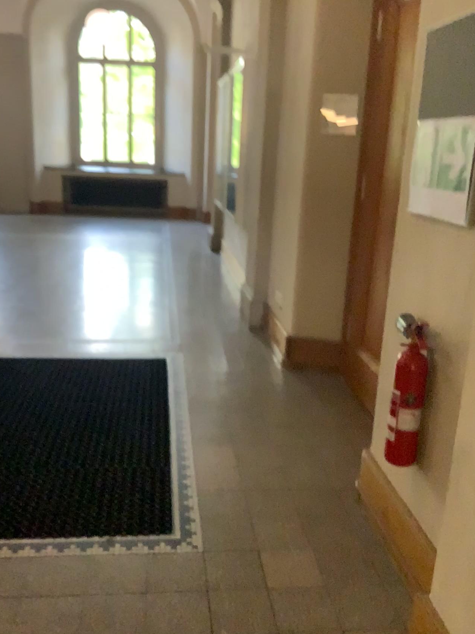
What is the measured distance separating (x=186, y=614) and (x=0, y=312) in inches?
144

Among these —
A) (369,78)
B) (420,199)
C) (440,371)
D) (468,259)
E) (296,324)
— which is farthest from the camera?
(296,324)

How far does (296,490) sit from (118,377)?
154 cm

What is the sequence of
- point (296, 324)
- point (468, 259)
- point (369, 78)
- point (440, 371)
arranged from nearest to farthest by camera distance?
1. point (468, 259)
2. point (440, 371)
3. point (369, 78)
4. point (296, 324)

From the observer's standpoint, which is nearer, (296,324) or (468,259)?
(468,259)

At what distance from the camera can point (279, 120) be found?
14.5 feet

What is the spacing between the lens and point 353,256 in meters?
3.81

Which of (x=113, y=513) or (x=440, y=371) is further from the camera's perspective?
(x=113, y=513)

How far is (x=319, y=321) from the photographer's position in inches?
159

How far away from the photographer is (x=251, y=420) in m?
3.26

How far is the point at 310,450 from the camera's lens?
9.72 feet

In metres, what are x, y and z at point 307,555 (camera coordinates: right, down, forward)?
(0.25, 0.86, 2.19)

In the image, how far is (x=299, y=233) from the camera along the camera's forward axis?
3885 millimetres

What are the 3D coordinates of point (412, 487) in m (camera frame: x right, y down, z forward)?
(0.59, 0.58, 2.08)

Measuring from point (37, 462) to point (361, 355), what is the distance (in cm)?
193

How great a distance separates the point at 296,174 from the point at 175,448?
196 centimetres

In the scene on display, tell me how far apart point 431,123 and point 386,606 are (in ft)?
5.12

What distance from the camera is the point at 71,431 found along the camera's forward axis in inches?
119

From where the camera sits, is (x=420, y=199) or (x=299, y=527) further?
(x=299, y=527)

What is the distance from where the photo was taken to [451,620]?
5.18ft

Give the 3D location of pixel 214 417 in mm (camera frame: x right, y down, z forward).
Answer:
(-123, 540, 3270)

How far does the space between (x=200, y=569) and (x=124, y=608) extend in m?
0.30

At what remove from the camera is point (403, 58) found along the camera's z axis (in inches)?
88.2
